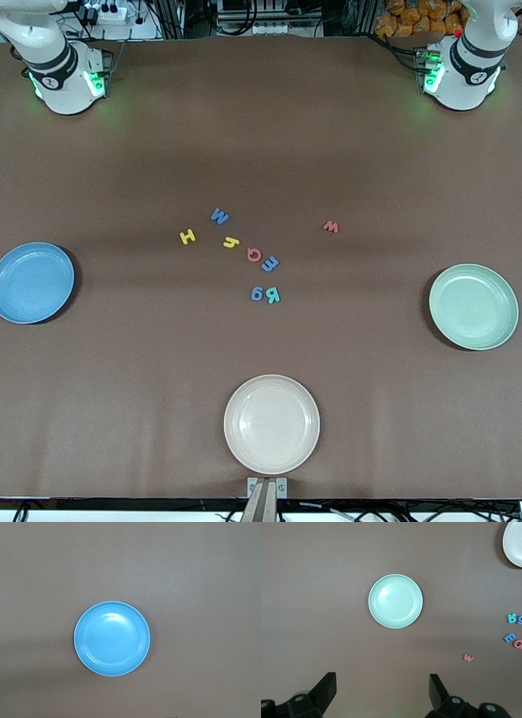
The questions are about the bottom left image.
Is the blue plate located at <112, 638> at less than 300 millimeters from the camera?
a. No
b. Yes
a.

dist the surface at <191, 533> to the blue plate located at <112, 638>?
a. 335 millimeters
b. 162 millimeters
a.

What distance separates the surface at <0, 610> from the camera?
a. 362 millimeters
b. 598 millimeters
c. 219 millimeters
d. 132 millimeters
b.

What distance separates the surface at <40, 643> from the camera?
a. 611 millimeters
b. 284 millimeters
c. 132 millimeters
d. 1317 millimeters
a.

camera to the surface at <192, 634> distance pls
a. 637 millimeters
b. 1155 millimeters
a.

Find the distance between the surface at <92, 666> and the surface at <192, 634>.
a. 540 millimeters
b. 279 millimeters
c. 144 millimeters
b.

